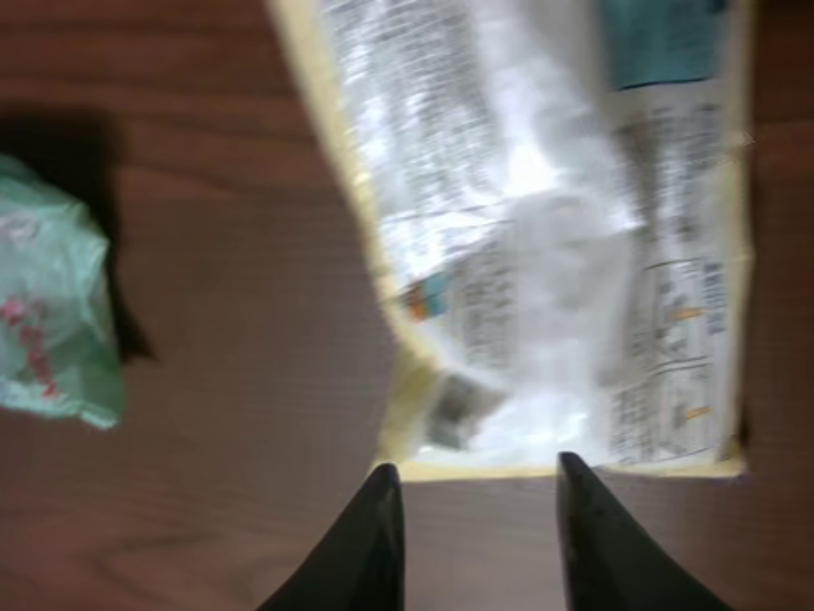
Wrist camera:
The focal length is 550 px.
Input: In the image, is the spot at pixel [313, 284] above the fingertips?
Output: Yes.
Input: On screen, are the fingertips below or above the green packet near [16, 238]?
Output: Below.
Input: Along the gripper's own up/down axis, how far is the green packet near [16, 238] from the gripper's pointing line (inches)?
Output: 0.4 inches up.
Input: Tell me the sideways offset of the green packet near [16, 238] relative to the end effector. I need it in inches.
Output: 6.4 inches left.
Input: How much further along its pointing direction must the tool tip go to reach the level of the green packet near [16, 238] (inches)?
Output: 4.5 inches.
